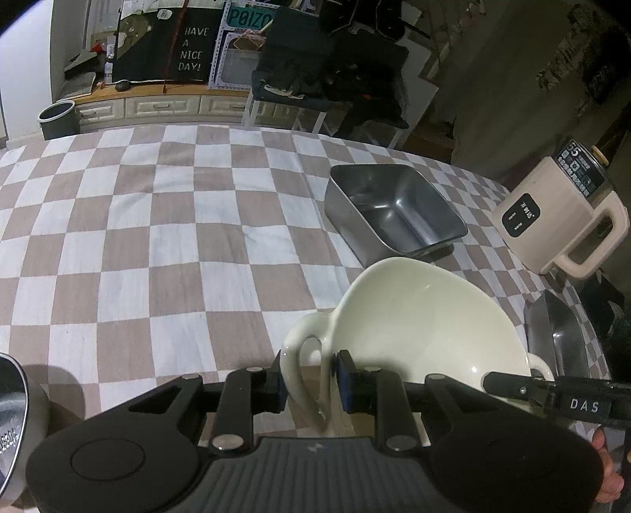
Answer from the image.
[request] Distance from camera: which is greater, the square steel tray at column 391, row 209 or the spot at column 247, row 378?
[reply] The square steel tray at column 391, row 209
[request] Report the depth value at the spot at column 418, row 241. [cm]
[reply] 30.3cm
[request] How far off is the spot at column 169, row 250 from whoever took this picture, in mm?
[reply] 198mm
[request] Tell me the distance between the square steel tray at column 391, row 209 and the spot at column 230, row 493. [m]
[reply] 0.320m
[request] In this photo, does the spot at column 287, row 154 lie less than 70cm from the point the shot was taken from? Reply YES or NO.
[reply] YES
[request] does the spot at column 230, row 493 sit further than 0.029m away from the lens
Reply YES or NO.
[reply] YES
